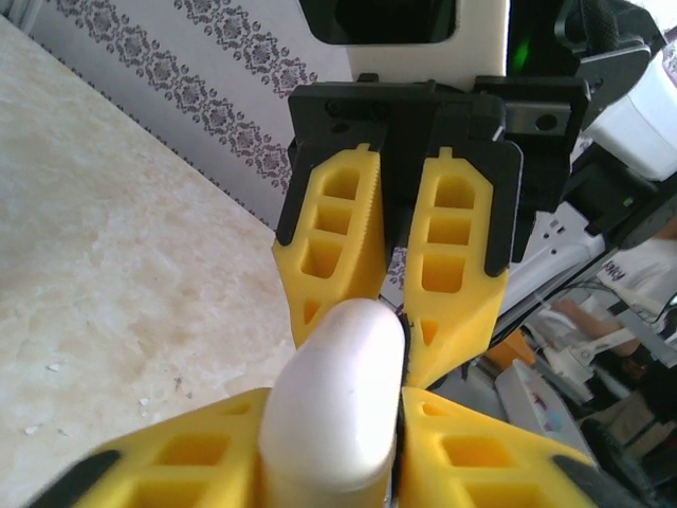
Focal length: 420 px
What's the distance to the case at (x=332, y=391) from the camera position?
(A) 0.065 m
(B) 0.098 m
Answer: (A) 0.065 m
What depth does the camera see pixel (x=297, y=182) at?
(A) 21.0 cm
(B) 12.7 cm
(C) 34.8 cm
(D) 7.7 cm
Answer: (B) 12.7 cm
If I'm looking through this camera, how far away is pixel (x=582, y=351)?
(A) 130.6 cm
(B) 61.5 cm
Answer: (A) 130.6 cm
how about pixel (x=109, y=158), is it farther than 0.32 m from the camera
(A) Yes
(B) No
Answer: (A) Yes
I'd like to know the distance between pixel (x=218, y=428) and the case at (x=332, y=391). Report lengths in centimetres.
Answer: 2.2 cm.
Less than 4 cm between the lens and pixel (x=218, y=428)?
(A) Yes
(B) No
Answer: (B) No
